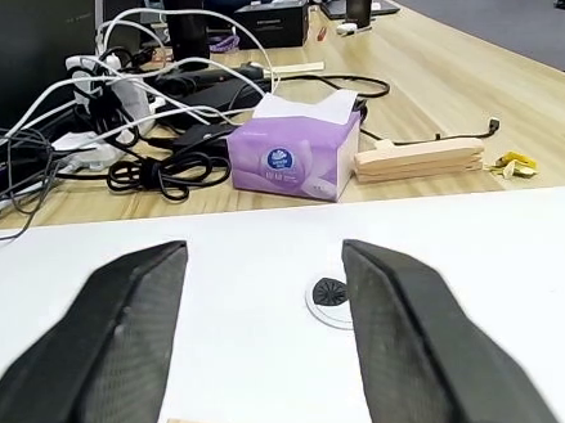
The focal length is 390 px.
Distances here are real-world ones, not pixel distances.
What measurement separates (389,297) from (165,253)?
0.156 feet

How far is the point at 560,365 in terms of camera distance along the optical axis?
0.764ft

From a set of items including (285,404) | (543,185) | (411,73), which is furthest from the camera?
(411,73)

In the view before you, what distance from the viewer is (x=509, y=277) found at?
29.4 cm

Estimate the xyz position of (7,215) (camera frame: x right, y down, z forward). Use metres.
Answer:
(-0.301, 0.004, 0.415)

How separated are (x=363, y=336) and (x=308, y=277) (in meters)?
0.221

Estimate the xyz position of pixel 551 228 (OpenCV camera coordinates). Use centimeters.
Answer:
(22.7, 1.4, 34.0)

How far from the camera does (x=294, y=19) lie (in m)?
1.059

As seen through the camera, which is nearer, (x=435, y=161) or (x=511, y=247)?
(x=511, y=247)

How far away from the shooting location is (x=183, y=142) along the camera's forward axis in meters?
0.500

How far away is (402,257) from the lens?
0.081m

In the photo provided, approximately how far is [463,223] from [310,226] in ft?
0.440

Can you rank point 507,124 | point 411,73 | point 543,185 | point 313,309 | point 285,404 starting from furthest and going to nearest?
1. point 411,73
2. point 507,124
3. point 543,185
4. point 313,309
5. point 285,404

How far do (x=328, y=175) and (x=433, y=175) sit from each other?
0.418 ft

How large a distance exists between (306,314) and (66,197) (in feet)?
1.078

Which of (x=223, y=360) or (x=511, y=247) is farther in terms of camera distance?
(x=511, y=247)

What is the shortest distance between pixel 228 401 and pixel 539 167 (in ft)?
1.325

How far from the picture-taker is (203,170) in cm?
47.9

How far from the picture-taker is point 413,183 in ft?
1.404

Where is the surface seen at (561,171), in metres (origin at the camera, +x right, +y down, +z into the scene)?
(0.292, -0.041, 0.424)

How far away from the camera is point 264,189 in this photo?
1.398ft

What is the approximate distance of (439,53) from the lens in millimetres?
864
